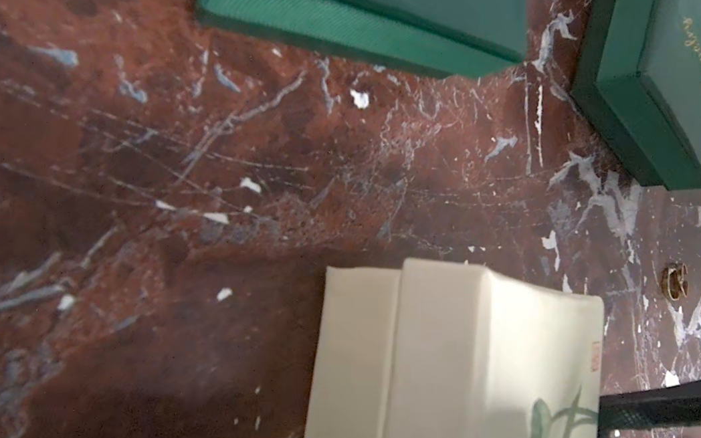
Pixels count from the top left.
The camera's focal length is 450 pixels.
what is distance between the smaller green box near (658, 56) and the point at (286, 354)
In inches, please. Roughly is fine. Roughly 7 in.
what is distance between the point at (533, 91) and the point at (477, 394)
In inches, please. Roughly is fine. Roughly 5 in.
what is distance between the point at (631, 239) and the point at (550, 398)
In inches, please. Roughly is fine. Roughly 6 in.
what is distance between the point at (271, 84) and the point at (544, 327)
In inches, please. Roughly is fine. Roughly 4 in.
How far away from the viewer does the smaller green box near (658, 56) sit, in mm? Roughly 170 mm.
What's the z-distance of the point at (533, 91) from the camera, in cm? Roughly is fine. Roughly 18 cm.
